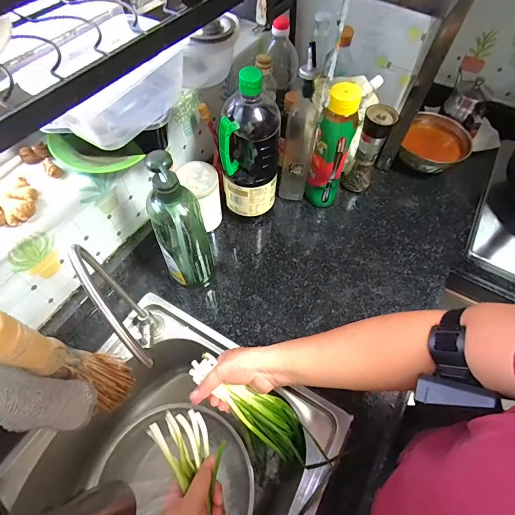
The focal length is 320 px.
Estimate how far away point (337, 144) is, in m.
0.59
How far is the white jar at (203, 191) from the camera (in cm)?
64.1
